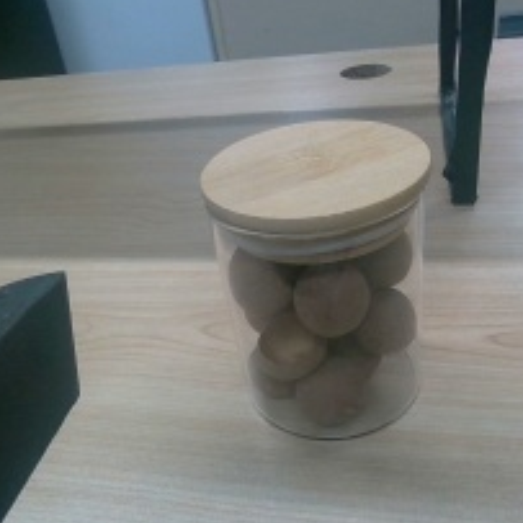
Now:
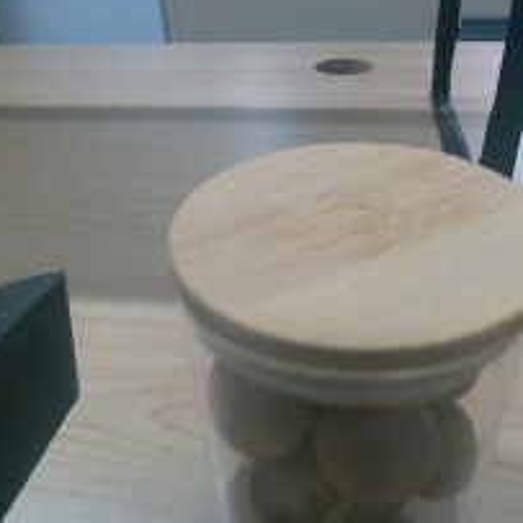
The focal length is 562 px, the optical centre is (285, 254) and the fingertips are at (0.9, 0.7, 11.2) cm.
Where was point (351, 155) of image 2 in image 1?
[319, 128]
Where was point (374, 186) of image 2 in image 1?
[328, 144]
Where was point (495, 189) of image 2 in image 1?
[403, 140]
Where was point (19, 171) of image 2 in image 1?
[94, 173]
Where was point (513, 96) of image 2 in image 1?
[466, 83]
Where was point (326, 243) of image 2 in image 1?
[292, 174]
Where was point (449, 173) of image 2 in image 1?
[377, 134]
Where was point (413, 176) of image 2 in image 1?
[354, 137]
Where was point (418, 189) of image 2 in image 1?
[355, 143]
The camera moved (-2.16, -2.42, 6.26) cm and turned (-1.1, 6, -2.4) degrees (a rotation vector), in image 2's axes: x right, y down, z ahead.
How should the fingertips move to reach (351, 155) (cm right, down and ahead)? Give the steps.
In image 1: (319, 128)
Lens distortion: small
Corrected for the turn = (319, 128) rotated by (1.1, -6, 2.4) degrees = (266, 117)
Shift in x = 266 - 351 = -85 px
Pixels from centre = 266 - 285 = -19 px
Depth = (focal length · move right - pixels from centre · move ahead) / shift = (562 · (-2.16) - (-19) · 6.26) / (-85) = (-1213.92 - (-118.94)) / (-85) = -1094.98 / (-85) = 12.9 cm
Right of the camera = (x - centre x) · depth / focal length = (351 - 285) · 12.9 / 562 = 1.5 cm
Down from the camera = (y - centre y) · depth / focal length = (155 - 254) · 12.9 / 562 = -2.3 cm
From the fingertips = (right, down, depth) - fingertips = (1.5, -2.3, 12.9) - (0.9, 0.7, 11.2) = (0.6, -3.0, 1.7) cm
Would the fingertips close on that exact spot? no
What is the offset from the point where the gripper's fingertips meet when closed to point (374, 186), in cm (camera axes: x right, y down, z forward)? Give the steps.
In image 1: (328, 144)
Lens distortion: small
Corrected for the turn = (328, 144) rotated by (1.1, -6, 2.4) degrees = (274, 134)
Shift in x = 274 - 374 = -100 px
Pixels from centre = 274 - 285 = -11 px
Depth = (focal length · move right - pixels from centre · move ahead) / shift = (562 · (-2.16) - (-11) · 6.26) / (-100) = (-1213.92 - (-68.86)) / (-100) = -1145.06 / (-100) = 11.5 cm
Right of the camera = (x - centre x) · depth / focal length = (374 - 285) · 11.5 / 562 = 1.8 cm
Down from the camera = (y - centre y) · depth / focal length = (186 - 254) · 11.5 / 562 = -1.4 cm
From the fingertips = (right, down, depth) - fingertips = (1.8, -1.4, 11.5) - (0.9, 0.7, 11.2) = (0.9, -2.1, 0.3) cm
Would the fingertips close on that exact spot? no
